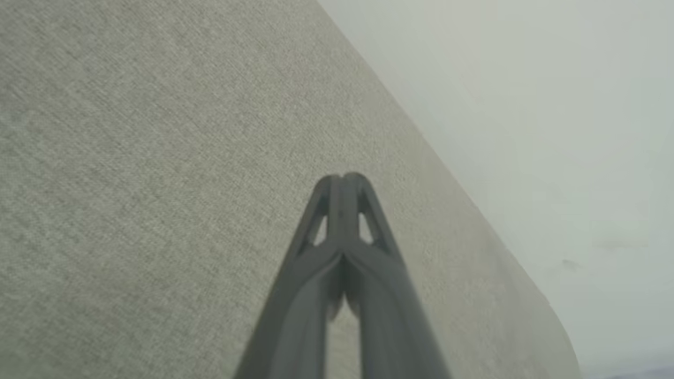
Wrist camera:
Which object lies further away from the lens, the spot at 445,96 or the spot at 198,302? The spot at 445,96.
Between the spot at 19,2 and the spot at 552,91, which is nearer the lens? The spot at 19,2.
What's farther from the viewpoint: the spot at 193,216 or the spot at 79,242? The spot at 193,216.
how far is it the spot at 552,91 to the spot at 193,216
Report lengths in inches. 23.9 inches.
